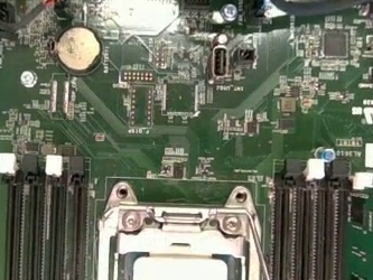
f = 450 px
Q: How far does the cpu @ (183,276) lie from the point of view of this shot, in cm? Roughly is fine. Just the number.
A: 20
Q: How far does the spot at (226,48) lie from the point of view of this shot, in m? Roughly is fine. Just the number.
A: 0.21
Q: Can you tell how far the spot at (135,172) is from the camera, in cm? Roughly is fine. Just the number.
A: 21
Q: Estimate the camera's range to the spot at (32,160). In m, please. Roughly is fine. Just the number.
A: 0.19
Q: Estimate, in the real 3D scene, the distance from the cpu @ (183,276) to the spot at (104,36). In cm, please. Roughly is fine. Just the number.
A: 12
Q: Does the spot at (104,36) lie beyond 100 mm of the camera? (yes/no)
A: Yes
